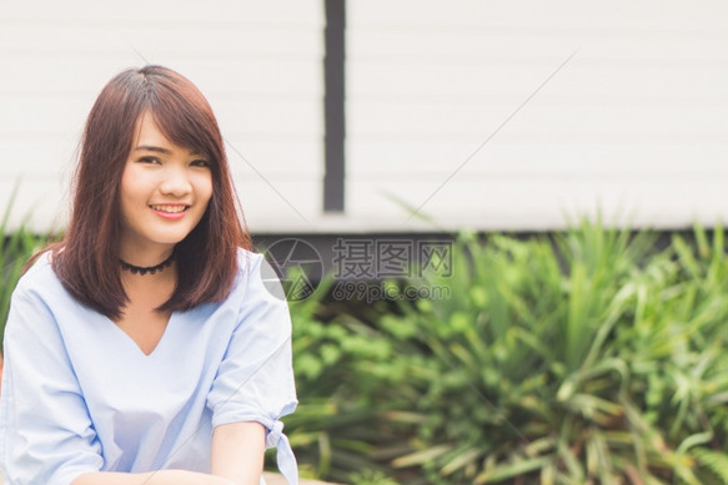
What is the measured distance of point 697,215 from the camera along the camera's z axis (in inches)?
426

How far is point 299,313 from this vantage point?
30.4 feet

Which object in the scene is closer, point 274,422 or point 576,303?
point 274,422

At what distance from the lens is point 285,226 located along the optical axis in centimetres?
993

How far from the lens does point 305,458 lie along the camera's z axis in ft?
30.0

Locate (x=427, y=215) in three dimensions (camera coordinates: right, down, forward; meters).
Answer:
(0.25, -0.11, 10.33)

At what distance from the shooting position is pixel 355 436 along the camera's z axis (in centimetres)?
927

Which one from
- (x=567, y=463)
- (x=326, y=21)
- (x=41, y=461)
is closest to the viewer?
(x=41, y=461)

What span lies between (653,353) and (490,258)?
883 millimetres

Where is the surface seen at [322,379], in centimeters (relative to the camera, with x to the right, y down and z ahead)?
(-15, 49, 930)

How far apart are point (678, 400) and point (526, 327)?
64 cm

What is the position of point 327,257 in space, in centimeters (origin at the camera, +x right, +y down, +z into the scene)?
(-14, 6, 1001)

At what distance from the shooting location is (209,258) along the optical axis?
164 inches

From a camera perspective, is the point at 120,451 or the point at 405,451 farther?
the point at 405,451

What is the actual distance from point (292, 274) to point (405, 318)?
2.03 feet

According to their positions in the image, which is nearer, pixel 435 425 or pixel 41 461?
pixel 41 461

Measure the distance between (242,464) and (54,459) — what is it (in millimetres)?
282

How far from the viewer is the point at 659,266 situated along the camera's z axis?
1007 centimetres

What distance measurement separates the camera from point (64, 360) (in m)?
3.93

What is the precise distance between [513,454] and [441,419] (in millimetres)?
408

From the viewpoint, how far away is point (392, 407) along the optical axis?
9158 mm

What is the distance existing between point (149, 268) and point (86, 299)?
0.70 feet

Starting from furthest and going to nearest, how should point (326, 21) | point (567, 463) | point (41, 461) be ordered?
point (326, 21), point (567, 463), point (41, 461)
